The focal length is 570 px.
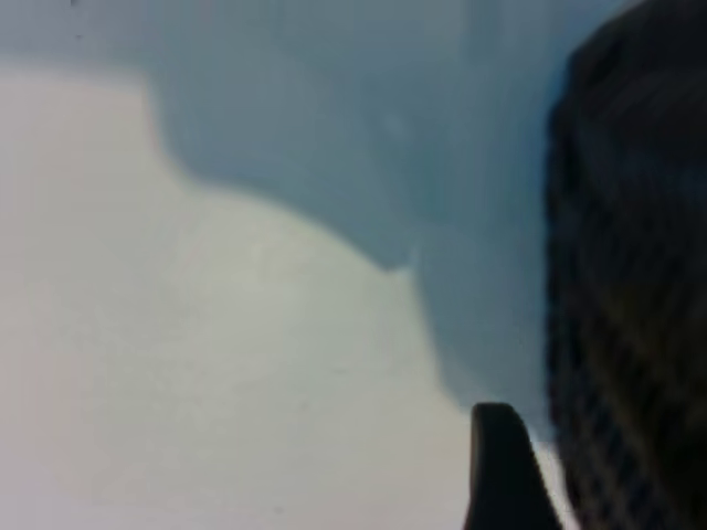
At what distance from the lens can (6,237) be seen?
9.5 cm

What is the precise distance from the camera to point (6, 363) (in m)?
0.11

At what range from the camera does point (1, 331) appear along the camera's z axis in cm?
10.3

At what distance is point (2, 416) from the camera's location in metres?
0.11
